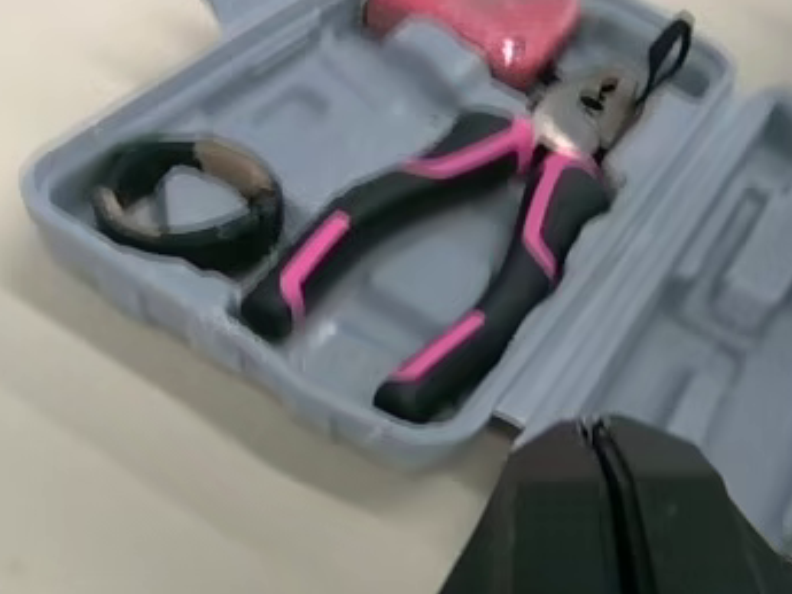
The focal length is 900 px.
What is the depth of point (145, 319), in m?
0.198
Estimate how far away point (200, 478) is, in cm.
18.5
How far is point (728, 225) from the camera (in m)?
0.252
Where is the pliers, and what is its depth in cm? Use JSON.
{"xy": [558, 143], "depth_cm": 24.9}
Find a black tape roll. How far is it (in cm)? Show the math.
Position in the image: (233, 244)
Opposite edges: (103, 173), (280, 223)
Size in pixels = sqrt((280 - 103)^2 + (223 - 173)^2) = 184 px
Actual size: about 4.1 cm
Distance from the camera = focal length * actual size / size in pixels = 900 * 4.1 / 184 = 20.1 cm
